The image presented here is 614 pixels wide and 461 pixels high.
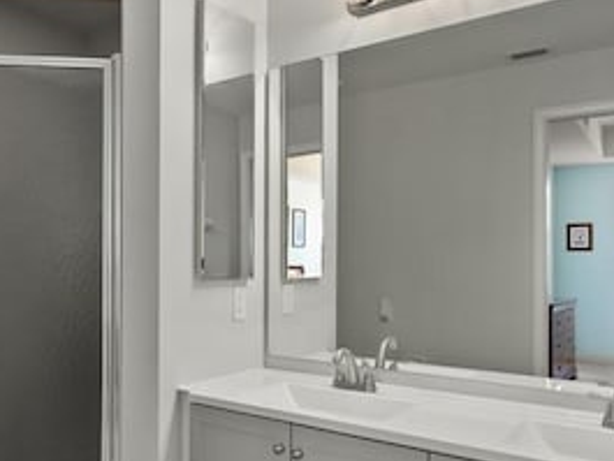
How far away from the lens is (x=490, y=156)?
81.3 inches

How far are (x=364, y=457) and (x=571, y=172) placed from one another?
979mm

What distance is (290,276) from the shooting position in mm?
2414

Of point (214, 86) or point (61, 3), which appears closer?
point (214, 86)

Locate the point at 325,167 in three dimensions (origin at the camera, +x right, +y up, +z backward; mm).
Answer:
(46, 218, -2356)

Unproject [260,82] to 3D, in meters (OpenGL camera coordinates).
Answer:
(-0.19, 0.55, -2.46)

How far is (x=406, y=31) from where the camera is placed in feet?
7.32

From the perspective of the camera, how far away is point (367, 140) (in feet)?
7.51

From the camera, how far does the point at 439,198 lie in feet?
7.03

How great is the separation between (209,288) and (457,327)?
807mm

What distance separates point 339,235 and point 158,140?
0.73 m

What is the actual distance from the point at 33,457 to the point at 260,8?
182 cm

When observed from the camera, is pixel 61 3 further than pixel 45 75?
Yes

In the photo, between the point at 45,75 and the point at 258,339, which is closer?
the point at 45,75

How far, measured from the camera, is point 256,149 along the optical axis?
2411 millimetres

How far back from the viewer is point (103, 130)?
2048 mm

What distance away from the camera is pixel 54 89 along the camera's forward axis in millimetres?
2029

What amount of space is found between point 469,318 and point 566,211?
0.41m

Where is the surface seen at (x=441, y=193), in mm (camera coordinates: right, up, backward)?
(402, 111, -2140)

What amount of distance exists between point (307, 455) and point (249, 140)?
1.15 meters

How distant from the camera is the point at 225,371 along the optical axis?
2.25m
